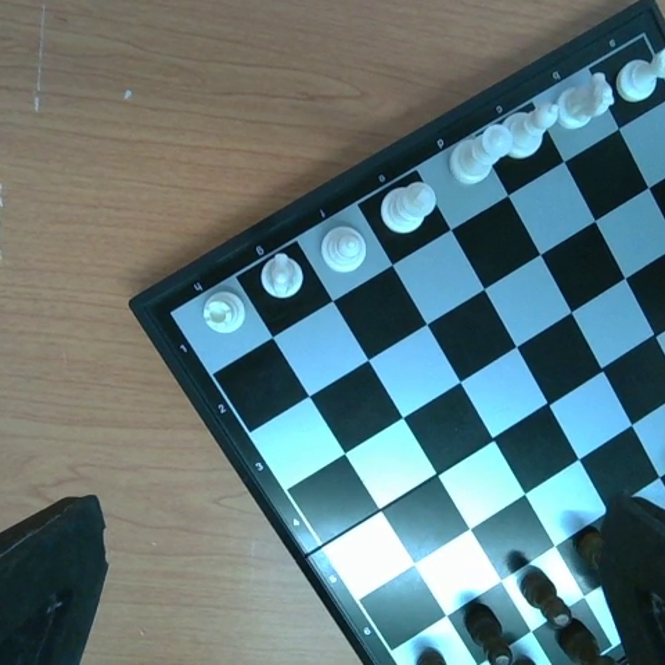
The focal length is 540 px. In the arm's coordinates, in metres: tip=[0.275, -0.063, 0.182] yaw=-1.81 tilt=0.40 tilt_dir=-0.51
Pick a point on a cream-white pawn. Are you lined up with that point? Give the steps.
Cream-white pawn: pixel (636, 79)
Spot straight below the gripper: (315, 394)
Error right in the picture ~ 0.145 m
Error up in the picture ~ 0.143 m
Picture right, in the arm's axes = (cos(yaw), sin(yaw)) = (cos(-1.81), sin(-1.81)) = (-0.237, -0.972)
Picture up, in the arm's axes = (-sin(yaw), cos(yaw)) = (0.972, -0.237)
Move = error right * picture right + error up * picture up = 0.145 * (-0.237, -0.972) + 0.143 * (0.972, -0.237) = (0.105, -0.175) m
New position = tip + move = (0.275, -0.063) + (0.105, -0.175) = (0.380, -0.238) m
Distance to move = sqrt(0.105**2 + (-0.175)**2) = 0.204 m
Lined up (within 0.02 m)? 0.204 >= 0.02, so no
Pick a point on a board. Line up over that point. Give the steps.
Board: pixel (571, 342)
Spot straight below the gripper: (315, 394)
Error right in the picture ~ 0.122 m
Error up in the picture ~ 0.024 m
Picture right, in the arm's axes = (cos(yaw), sin(yaw)) = (cos(-1.81), sin(-1.81)) = (-0.237, -0.972)
Picture up, in the arm's axes = (-sin(yaw), cos(yaw)) = (0.972, -0.237)
Move = error right * picture right + error up * picture up = 0.122 * (-0.237, -0.972) + 0.024 * (0.972, -0.237) = (-0.006, -0.124) m
New position = tip + move = (0.275, -0.063) + (-0.006, -0.124) = (0.269, -0.187) m
Distance to move = sqrt((-0.006)**2 + (-0.124)**2) = 0.124 m
Lined up before the move (within 0.02 m)? 0.124 >= 0.02, so no
